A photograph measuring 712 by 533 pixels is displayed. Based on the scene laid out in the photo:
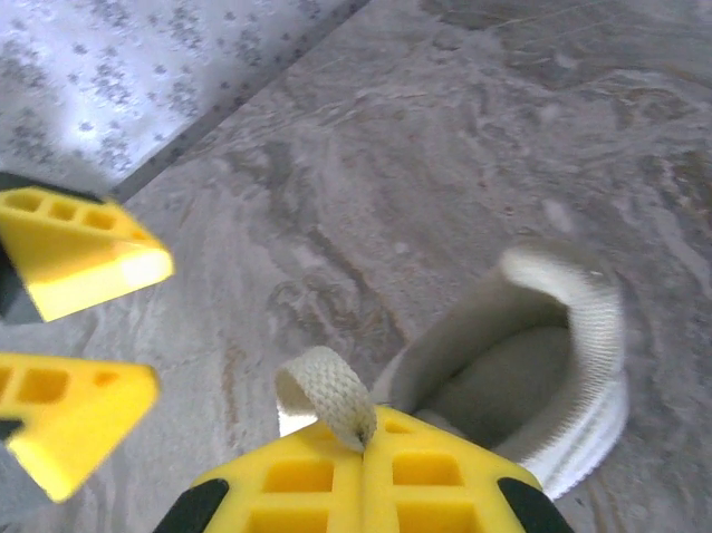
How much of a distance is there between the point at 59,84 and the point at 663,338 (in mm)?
623

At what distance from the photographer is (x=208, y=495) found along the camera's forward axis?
0.198ft

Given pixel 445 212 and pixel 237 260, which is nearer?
pixel 445 212

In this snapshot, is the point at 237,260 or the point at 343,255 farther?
the point at 237,260

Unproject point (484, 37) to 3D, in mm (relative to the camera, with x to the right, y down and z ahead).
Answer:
(136, -243, 457)

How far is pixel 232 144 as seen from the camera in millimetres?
526

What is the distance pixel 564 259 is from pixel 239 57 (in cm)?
58.5

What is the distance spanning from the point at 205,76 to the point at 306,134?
0.715ft

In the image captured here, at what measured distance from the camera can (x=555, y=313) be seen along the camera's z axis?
18.1 centimetres

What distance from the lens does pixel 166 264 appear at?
0.18 m

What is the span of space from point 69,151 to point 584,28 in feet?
1.93

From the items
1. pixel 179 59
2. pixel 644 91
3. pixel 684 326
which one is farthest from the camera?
pixel 179 59

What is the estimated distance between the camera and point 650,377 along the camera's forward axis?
0.23 metres

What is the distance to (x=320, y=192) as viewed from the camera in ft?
1.35

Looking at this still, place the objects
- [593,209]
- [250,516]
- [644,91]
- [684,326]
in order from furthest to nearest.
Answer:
[644,91], [593,209], [684,326], [250,516]

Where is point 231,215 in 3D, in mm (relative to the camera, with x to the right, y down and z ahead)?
(-126, -52, 443)

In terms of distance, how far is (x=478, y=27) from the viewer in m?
0.47

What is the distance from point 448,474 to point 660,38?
0.44m

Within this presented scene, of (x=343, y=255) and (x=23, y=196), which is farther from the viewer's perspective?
(x=343, y=255)

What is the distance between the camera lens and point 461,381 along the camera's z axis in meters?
0.21

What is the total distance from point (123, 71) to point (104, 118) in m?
0.06

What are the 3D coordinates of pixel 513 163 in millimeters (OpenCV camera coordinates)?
(125, -82, 343)

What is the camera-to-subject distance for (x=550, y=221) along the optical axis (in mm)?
300
